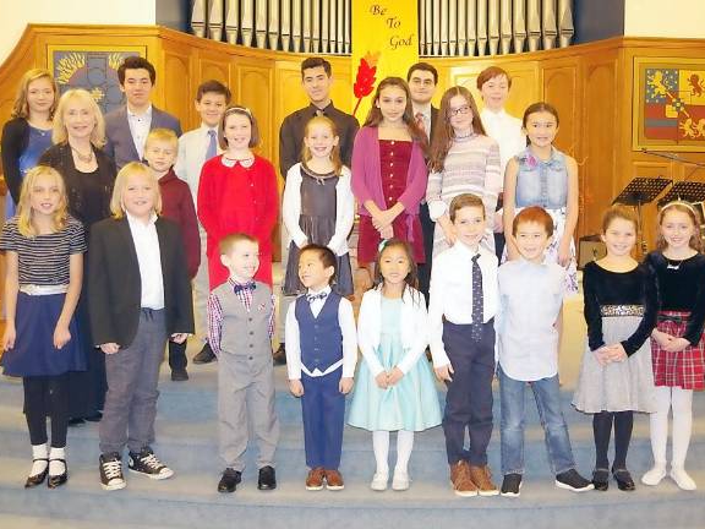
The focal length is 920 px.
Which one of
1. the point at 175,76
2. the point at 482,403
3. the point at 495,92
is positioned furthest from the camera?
the point at 175,76

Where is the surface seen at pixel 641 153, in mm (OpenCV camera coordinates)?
(2879, -1102, 9139)

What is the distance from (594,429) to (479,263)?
831 mm

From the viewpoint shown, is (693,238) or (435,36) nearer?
(693,238)

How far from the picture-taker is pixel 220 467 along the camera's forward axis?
3.96 meters

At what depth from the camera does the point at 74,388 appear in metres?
4.05

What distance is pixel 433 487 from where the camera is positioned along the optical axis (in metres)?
3.78

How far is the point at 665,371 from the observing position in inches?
150

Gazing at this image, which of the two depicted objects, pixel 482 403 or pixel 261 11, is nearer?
pixel 482 403

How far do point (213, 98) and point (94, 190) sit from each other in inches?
39.9

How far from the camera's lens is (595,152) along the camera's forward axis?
953 cm

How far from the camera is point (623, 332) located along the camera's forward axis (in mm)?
3700

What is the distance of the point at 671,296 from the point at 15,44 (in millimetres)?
6618

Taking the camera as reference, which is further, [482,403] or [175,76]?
[175,76]

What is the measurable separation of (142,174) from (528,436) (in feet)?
6.60

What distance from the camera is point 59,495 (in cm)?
378

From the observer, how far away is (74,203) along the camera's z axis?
3916 mm

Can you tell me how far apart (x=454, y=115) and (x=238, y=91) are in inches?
234

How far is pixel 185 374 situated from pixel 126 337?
783 millimetres

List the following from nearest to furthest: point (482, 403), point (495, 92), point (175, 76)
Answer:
point (482, 403) < point (495, 92) < point (175, 76)

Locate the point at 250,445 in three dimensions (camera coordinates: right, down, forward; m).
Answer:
(-0.45, 0.79, 4.02)

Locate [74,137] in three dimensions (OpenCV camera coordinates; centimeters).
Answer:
(-119, -54, 393)

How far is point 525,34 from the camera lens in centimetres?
981
